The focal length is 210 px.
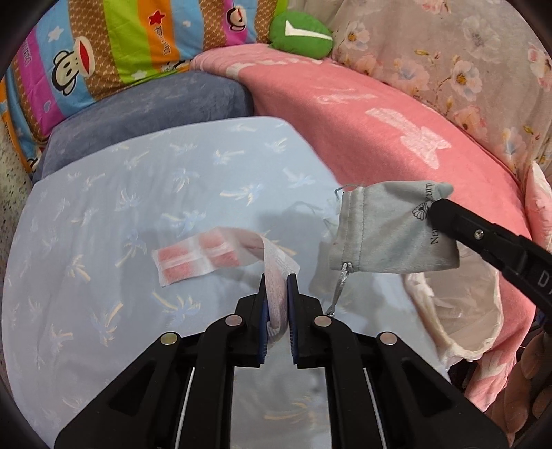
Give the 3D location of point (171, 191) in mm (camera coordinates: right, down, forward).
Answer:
(-149, -46, 261)

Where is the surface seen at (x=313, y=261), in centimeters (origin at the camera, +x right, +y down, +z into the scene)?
(3.6, 3.9, 23.1)

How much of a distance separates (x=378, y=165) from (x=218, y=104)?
0.505 meters

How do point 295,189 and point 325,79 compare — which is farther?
point 325,79

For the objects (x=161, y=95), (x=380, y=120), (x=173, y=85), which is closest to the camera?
(x=380, y=120)

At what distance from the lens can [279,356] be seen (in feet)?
0.544

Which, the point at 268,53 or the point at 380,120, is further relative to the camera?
the point at 268,53

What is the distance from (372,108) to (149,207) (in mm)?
544

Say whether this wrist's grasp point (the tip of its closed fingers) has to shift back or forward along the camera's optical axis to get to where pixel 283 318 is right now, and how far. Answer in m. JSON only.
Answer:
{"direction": "back", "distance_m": 0.019}

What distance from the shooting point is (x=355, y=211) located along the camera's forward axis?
6.05 inches

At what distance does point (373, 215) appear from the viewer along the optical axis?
0.473 feet

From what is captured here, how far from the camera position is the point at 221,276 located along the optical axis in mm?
205

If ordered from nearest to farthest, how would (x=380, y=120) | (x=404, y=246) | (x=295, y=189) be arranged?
(x=404, y=246) → (x=295, y=189) → (x=380, y=120)

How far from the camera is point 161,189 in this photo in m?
0.261

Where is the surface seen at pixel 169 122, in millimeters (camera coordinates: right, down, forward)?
(-315, -290, 488)

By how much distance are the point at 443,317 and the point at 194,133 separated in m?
0.646

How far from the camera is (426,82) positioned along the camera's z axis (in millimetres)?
615

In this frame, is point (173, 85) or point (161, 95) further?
point (173, 85)

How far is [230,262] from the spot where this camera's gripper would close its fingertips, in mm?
100

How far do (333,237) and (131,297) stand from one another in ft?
0.794

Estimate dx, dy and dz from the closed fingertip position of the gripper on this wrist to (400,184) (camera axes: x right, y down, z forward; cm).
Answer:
(8.5, -6.4, 0.2)

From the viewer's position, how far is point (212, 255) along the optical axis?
8.50 inches

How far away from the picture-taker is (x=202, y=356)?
58 mm

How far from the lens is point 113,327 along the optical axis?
0.488ft

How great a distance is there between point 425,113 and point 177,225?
87.0cm

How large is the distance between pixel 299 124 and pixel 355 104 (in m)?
0.153

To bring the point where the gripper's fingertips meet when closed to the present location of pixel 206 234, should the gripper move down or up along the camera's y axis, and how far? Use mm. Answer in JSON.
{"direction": "up", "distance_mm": 25}
